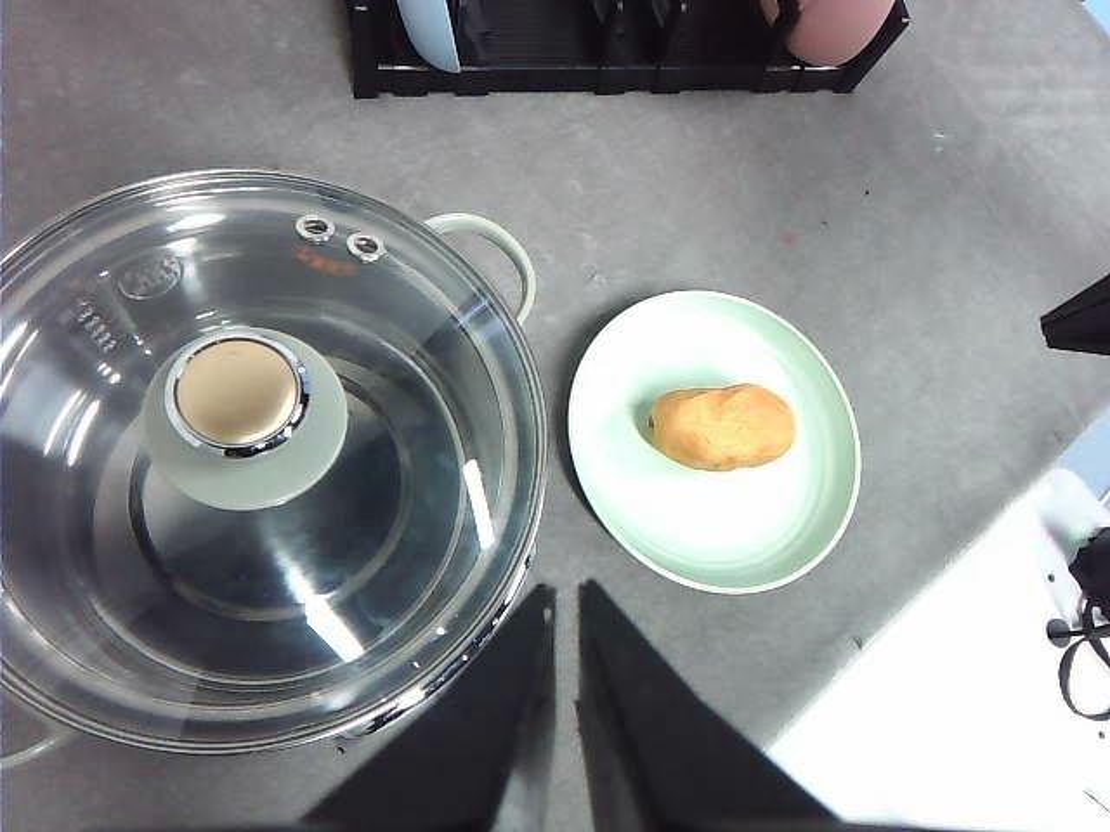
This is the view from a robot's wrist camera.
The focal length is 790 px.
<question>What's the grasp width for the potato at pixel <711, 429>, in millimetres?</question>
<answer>50</answer>
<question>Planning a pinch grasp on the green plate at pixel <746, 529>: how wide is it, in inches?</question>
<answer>7.7</answer>
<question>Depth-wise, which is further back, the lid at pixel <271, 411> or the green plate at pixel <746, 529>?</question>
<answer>green plate</answer>
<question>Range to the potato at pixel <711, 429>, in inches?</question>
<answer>18.7</answer>
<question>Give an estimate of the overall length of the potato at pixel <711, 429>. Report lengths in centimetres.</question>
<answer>8.7</answer>
